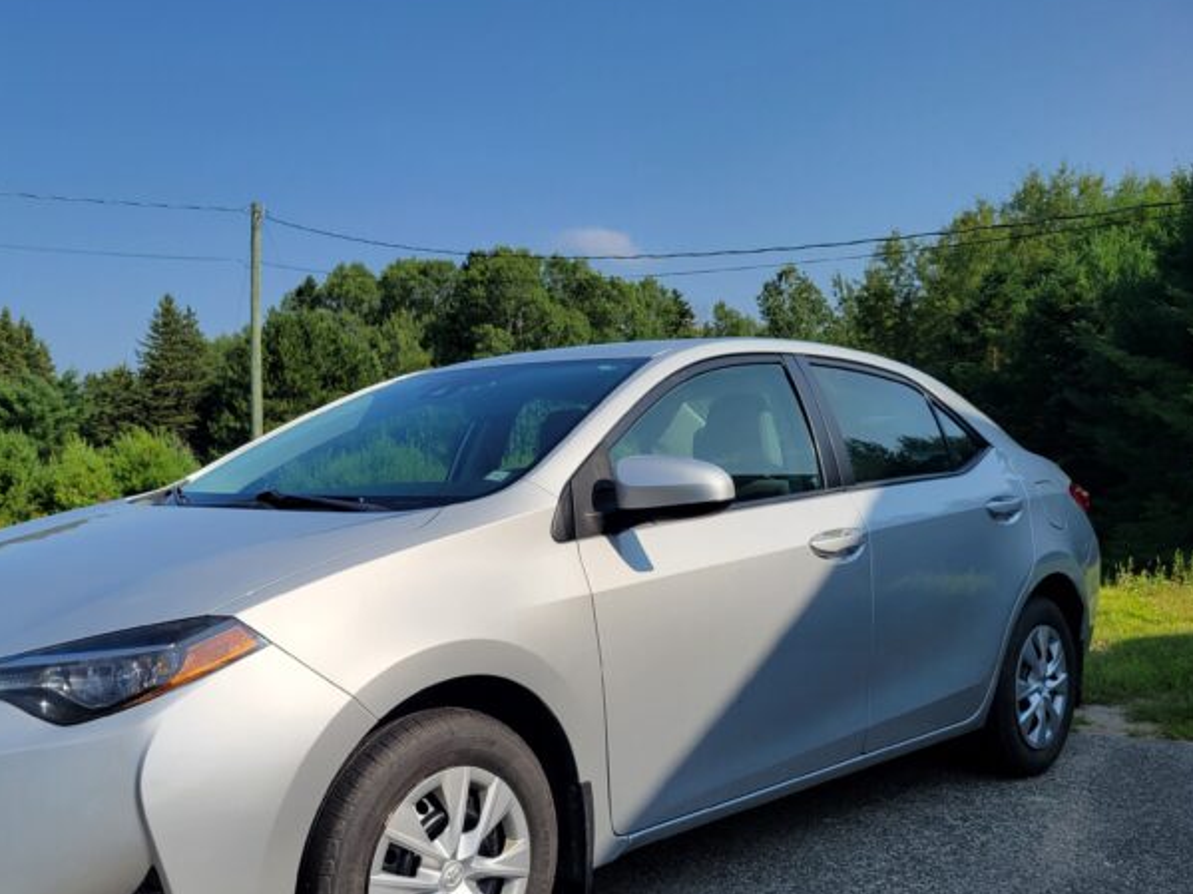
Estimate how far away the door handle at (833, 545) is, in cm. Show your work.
Endpoints: (809, 546), (865, 541)
Actual size: about 14.4 cm
Size in pixels = sqrt((865 - 809)^2 + (546 - 541)^2) = 56 px
Focal length: about 1190 px
Distance from the camera = focal length * actual size / size in pixels = 1190 * 14.4 / 56 = 306.0 cm
